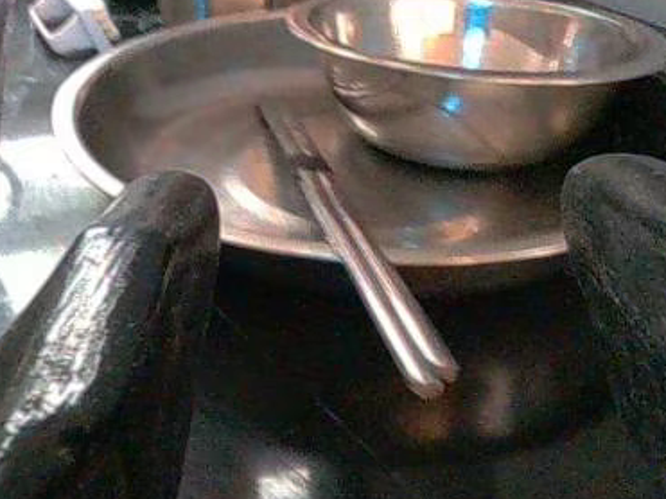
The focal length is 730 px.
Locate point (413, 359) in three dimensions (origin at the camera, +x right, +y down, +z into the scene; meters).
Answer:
(0.014, 0.019, 0.131)

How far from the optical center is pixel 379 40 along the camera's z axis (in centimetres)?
27.1

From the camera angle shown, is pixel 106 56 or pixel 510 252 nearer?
pixel 510 252

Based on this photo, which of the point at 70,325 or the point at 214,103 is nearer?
the point at 70,325

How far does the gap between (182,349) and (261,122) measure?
0.668 feet

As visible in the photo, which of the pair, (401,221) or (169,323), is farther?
(401,221)

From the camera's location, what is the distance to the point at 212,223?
87 mm

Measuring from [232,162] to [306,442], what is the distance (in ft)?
0.39

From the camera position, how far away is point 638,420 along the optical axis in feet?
0.28

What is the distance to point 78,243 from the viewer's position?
2.80 inches

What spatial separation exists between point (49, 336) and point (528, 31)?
0.25 metres

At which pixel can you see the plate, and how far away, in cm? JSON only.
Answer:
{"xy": [169, 122], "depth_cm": 24.7}

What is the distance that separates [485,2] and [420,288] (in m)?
0.16

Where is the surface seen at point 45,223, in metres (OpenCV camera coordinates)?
(-0.086, -0.008, 0.208)

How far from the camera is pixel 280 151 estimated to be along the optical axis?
24.9 cm

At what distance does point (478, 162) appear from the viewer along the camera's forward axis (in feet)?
0.74

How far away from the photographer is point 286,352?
170 millimetres

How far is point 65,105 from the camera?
0.19 meters
